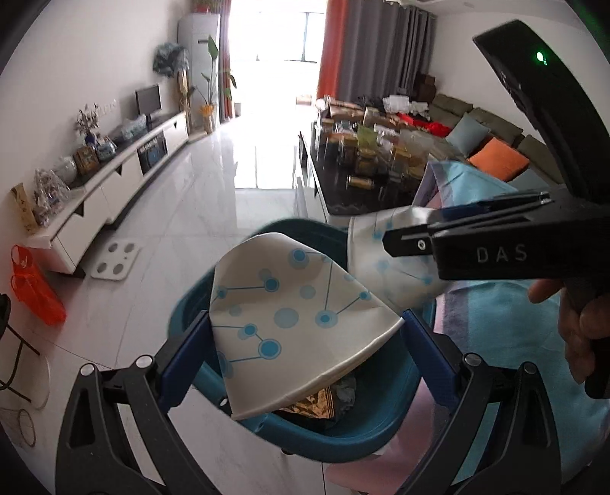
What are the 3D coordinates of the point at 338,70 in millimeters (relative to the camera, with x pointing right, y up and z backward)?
(429, 2498, -2631)

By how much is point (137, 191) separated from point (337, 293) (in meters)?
1.871

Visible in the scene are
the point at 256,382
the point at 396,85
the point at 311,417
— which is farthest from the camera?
the point at 396,85

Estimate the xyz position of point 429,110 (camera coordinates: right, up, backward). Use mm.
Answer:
(1532, 1714, -2309)

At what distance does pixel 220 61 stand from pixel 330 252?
3440 mm

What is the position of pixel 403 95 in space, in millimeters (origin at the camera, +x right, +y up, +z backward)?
(1411, 2220, -2726)

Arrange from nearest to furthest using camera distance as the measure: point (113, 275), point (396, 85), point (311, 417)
point (311, 417) < point (113, 275) < point (396, 85)

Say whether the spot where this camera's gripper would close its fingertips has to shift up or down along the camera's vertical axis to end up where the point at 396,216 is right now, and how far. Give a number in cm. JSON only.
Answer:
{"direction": "up", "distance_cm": 5.7}

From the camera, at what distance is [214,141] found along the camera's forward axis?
2367 mm

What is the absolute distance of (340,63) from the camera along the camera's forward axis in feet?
8.375

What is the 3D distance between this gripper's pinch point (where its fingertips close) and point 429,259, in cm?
8.5

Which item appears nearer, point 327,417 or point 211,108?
point 327,417

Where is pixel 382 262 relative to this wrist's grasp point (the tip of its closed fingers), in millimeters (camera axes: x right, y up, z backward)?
(51, 23, -24)

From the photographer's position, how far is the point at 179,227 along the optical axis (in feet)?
4.082

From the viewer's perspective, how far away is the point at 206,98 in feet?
7.667

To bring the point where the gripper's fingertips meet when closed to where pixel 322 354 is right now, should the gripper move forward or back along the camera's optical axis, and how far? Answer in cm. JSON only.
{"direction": "back", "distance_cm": 3.9}

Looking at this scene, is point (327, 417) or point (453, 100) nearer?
point (327, 417)

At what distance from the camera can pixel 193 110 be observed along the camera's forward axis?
2.339m

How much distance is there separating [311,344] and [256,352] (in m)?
0.025

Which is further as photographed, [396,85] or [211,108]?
[396,85]

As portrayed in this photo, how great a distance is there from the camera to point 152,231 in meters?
1.193

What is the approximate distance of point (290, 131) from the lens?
2.760 metres

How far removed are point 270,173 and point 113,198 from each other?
1224 millimetres

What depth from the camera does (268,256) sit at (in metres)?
0.113

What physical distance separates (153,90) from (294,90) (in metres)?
2.634

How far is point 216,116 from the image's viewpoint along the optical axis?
2.681 m

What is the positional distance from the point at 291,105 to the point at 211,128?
1.864m
